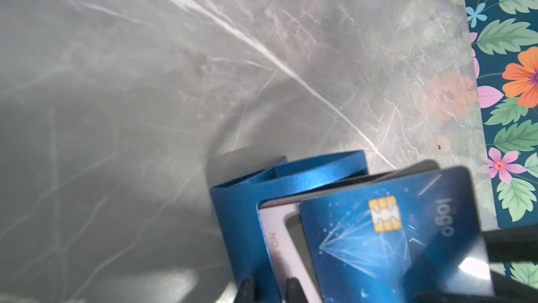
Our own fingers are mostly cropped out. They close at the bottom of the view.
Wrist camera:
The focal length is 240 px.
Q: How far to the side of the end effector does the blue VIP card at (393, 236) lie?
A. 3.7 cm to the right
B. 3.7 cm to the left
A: A. 3.7 cm to the right
